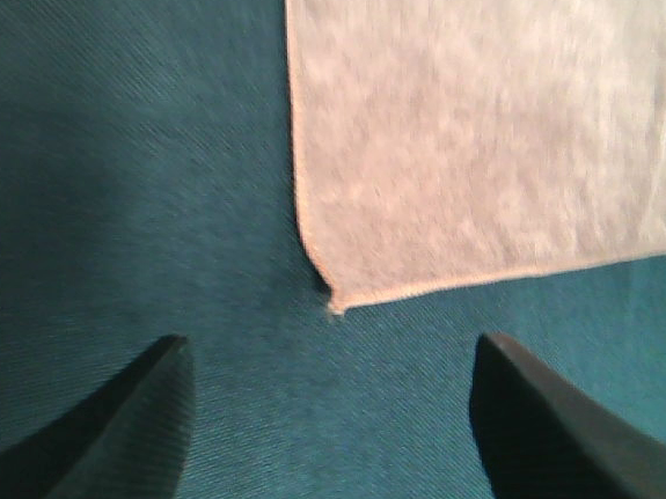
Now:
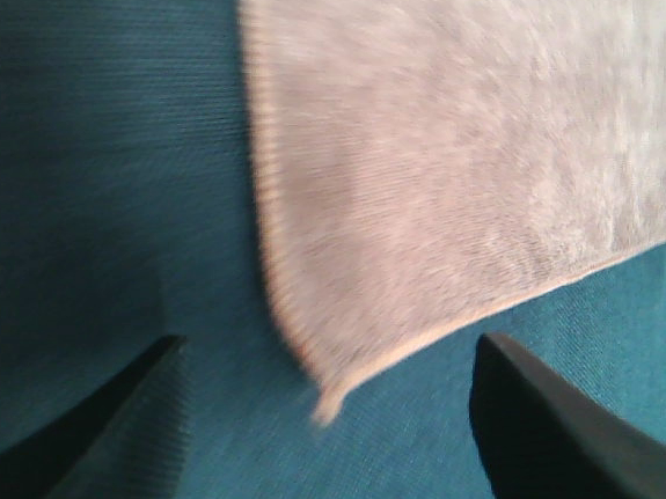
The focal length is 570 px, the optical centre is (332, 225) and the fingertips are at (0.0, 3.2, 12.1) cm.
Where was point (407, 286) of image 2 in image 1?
[399, 247]
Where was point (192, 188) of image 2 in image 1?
[243, 154]
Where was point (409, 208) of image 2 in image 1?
[400, 191]
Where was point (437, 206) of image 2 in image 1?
[422, 193]
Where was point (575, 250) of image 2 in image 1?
[540, 247]
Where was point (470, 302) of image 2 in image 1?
[450, 270]
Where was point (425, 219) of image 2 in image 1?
[413, 201]
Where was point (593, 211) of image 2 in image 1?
[556, 220]
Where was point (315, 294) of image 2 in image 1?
[330, 236]
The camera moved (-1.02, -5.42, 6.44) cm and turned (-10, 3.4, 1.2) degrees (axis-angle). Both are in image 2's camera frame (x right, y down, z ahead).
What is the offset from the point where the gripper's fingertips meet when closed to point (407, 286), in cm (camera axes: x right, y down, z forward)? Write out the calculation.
Match in image 1: (399, 247)
Lens distortion: small
With the camera's turn undone = (399, 247) rotated by (10, -3.4, -1.2) degrees = (365, 146)
Shift in y = 146 − 286 = -140 px
Pixels from centre = 146 − 225 = -79 px
Depth = (focal length × move down − pixels from centre × move ahead) ÷ shift = (570 × (-5.42) − (-79) × 6.44) ÷ (-140) = (-3089.4 − (-508.76)) ÷ (-140) = -2580.64 ÷ (-140) = 18.4 cm
Right of the camera = (x − centre x) × depth ÷ focal length = (407 − 332) × 18.4 ÷ 570 = 2.4 cm
Down from the camera = (y − centre y) × depth ÷ focal length = (286 − 225) × 18.4 ÷ 570 = 2.0 cm
Offset = (right, down, depth) − fingertips = (2.4, 2.0, 18.4) − (0.0, 3.2, 12.1) = (2.4, -1.2, 6.3) cm
Would closing now pinch that exact spot? no
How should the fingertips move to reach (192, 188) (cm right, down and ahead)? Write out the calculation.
Match in image 1: (243, 154)
Lens distortion: small
With the camera's turn undone = (243, 154) rotated by (10, -3.4, -1.2) degrees = (201, 51)
Shift in y = 51 − 188 = -137 px
Pixels from centre = 51 − 225 = -174 px
Depth = (focal length × move down − pixels from centre × move ahead) ÷ shift = (570 × (-5.42) − (-174) × 6.44) ÷ (-137) = (-3089.4 − (-1120.56)) ÷ (-137) = -1968.84 ÷ (-137) = 14.4 cm
Right of the camera = (x − centre x) × depth ÷ focal length = (192 − 332) × 14.4 ÷ 570 = -3.5 cm
Down from the camera = (y − centre y) × depth ÷ focal length = (188 − 225) × 14.4 ÷ 570 = -0.9 cm
Offset = (right, down, depth) − fingertips = (-3.5, -0.9, 14.4) − (0.0, 3.2, 12.1) = (-3.5, -4.1, 2.3) cm
Would closing now pinch that exact spot? no
